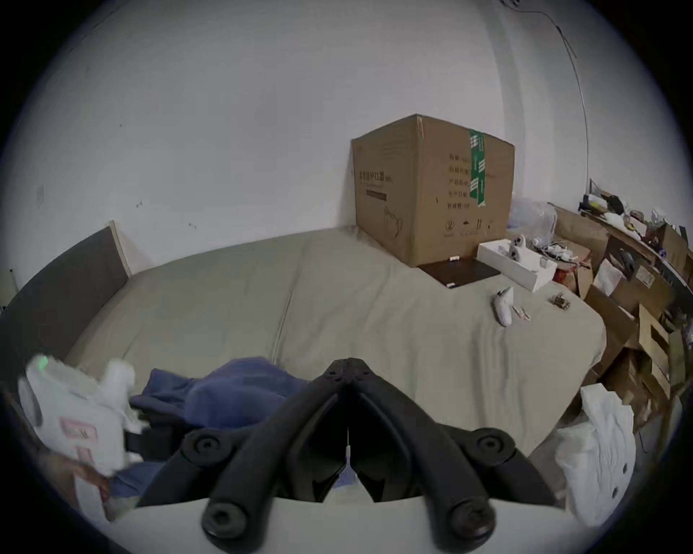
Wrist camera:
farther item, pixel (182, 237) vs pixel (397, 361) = Pixel (182, 237)
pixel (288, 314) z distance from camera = 479 mm
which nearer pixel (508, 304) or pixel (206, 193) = Pixel (508, 304)
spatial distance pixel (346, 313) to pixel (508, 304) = 421 mm
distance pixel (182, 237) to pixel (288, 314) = 932 mm
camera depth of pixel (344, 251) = 804 mm
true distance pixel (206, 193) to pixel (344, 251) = 794 mm
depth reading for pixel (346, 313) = 471 mm
